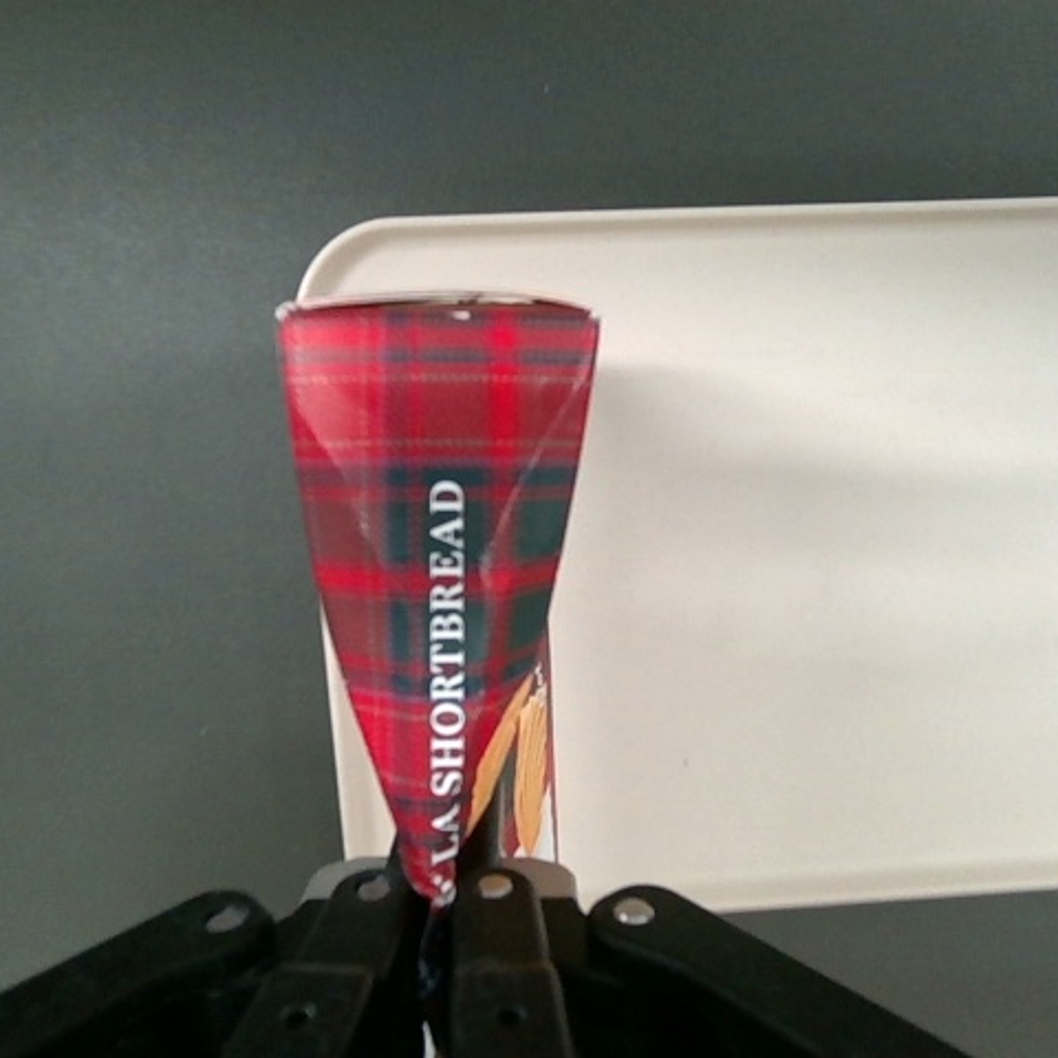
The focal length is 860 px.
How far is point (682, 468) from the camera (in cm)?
31.1
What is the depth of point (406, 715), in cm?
11.5
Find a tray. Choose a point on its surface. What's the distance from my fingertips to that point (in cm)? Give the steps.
Where the fingertips would meet: pixel (447, 814), depth ≈ 16.3 cm
Tray: pixel (884, 596), depth ≈ 32.5 cm
Forward = object depth - fingertip depth = 32.5 - 16.3 = 16.2 cm
Right of the fingertips ≈ 15.5 cm
Down from the fingertips ≈ -3.1 cm
Distance = sqrt(forward^2 + right^2 + down^2) = sqrt(16.2^2 + 15.5^2 + (-3.1)^2) = 22.6 cm
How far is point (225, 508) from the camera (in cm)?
30.9
